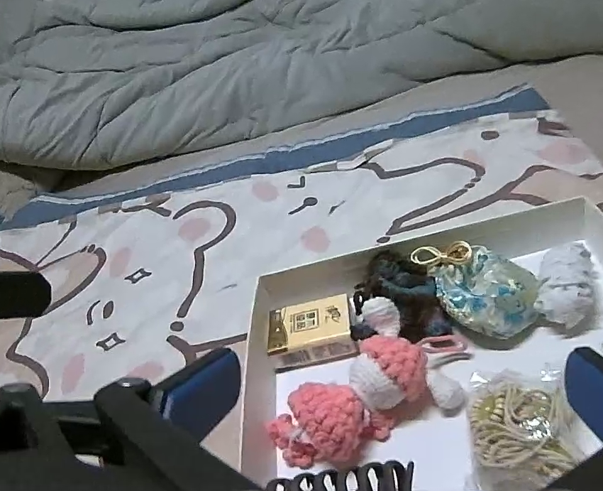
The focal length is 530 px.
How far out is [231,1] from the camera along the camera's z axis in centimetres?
107.4

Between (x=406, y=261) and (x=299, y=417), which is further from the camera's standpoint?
(x=406, y=261)

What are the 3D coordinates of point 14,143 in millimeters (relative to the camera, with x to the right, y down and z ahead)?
(-524, -171, 834)

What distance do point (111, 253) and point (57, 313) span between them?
10.8cm

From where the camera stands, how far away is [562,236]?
0.454m

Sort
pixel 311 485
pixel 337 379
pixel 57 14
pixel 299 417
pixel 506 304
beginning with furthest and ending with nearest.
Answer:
1. pixel 57 14
2. pixel 337 379
3. pixel 506 304
4. pixel 299 417
5. pixel 311 485

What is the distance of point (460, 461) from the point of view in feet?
1.083

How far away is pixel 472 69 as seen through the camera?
833 millimetres

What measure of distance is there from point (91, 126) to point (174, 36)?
283 millimetres

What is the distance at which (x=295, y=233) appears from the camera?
60.2 centimetres

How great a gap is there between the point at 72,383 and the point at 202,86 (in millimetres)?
556

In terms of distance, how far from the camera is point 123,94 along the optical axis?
0.882 m

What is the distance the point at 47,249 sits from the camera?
724mm

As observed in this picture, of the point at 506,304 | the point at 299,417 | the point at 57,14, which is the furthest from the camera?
the point at 57,14

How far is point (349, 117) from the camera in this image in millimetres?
824

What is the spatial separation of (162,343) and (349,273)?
0.203 metres

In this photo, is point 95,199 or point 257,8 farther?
point 257,8

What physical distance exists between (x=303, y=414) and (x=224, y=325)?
0.187 meters

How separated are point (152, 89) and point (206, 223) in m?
0.372

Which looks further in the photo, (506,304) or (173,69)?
(173,69)

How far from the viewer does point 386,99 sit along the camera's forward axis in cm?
83.6

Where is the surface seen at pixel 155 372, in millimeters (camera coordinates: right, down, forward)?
(-144, 121, 488)

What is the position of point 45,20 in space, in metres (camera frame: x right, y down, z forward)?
(-0.601, -0.483, 1.011)
